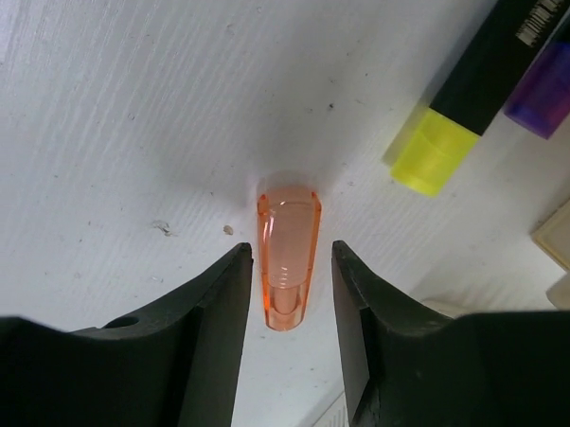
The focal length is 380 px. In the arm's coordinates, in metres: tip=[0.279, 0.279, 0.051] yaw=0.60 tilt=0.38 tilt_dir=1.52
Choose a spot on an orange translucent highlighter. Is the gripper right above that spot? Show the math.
Orange translucent highlighter: at (289, 211)
Where the gripper would land: (284, 228)
Error right in the picture ≈ 0.003 m
Error up in the picture ≈ 0.008 m
Picture right, in the arm's axes = (cos(yaw), sin(yaw)) = (cos(0.60), sin(0.60)) = (0.825, 0.565)
Picture up, in the arm's axes = (-sin(yaw), cos(yaw)) = (-0.565, 0.825)
Move = error right × picture right + error up × picture up = 0.003 × (0.825, 0.565) + 0.008 × (-0.565, 0.825) = (-0.002, 0.008) m
Goal = tip + move = (0.279, 0.279) + (-0.002, 0.008) = (0.277, 0.287) m
Distance to move = √((-0.002)² + 0.008²) = 0.008 m
Lined up (within 0.02 m)? 0.008 < 0.02, so yes
